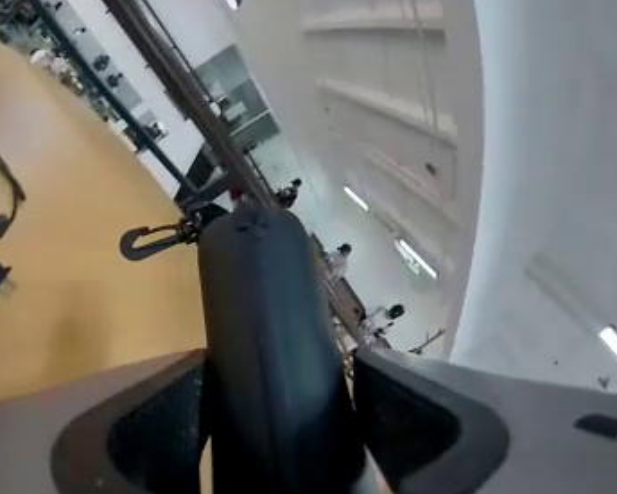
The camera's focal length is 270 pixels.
The spot at pixel (x=52, y=227) lies at a distance from the case at (x=259, y=302) of about 0.356 m.
Along the camera's viewing axis, the case at (x=259, y=302) is 0.104 m out.
For the spot at pixel (x=400, y=437) versus the spot at pixel (x=52, y=227), the deeper object is the spot at pixel (x=52, y=227).
The spot at pixel (x=296, y=464) and the spot at pixel (x=400, y=437) sit about 0.038 m from each other.
